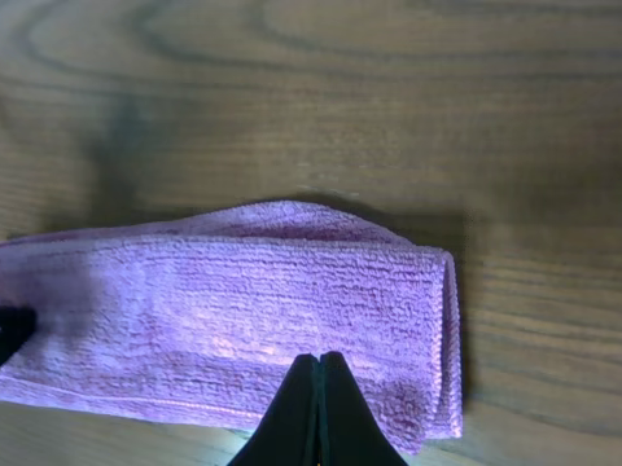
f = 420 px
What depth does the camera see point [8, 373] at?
Roughly 25.6 cm.

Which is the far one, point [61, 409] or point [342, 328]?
That's point [61, 409].

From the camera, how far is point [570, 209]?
18.1 cm, roughly.

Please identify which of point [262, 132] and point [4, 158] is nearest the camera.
The closer one is point [262, 132].

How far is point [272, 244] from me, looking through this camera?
Depth: 19.3 cm.

